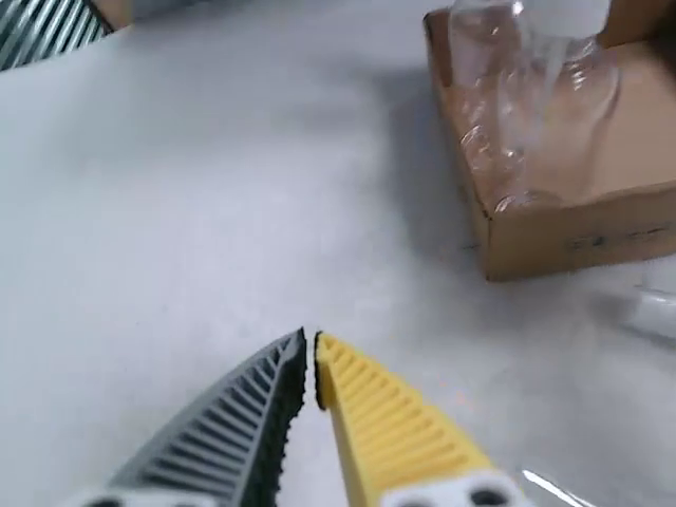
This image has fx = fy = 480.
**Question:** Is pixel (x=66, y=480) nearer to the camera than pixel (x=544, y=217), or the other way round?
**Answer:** pixel (x=544, y=217)

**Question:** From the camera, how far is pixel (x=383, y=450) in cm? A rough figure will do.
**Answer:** 9 cm

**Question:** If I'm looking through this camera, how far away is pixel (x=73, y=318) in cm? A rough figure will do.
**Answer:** 26 cm

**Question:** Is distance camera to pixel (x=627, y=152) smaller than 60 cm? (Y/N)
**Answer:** Y

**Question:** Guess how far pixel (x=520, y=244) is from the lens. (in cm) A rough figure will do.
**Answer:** 19 cm

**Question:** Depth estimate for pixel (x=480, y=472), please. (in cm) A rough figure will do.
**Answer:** 8 cm

